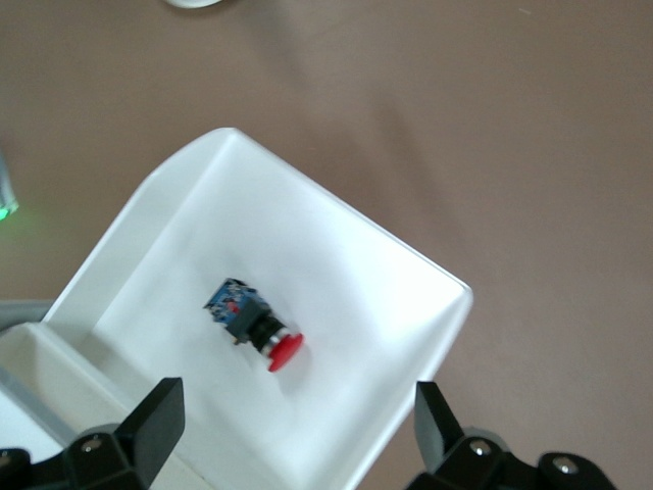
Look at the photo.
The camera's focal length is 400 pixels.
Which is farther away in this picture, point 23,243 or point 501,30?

point 23,243

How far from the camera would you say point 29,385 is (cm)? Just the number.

28.0

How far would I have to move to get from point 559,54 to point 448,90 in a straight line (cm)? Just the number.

13.3

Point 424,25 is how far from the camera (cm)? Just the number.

49.3

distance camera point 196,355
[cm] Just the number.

34.1

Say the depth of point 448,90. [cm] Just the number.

47.9

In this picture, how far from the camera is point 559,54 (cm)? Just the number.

46.2

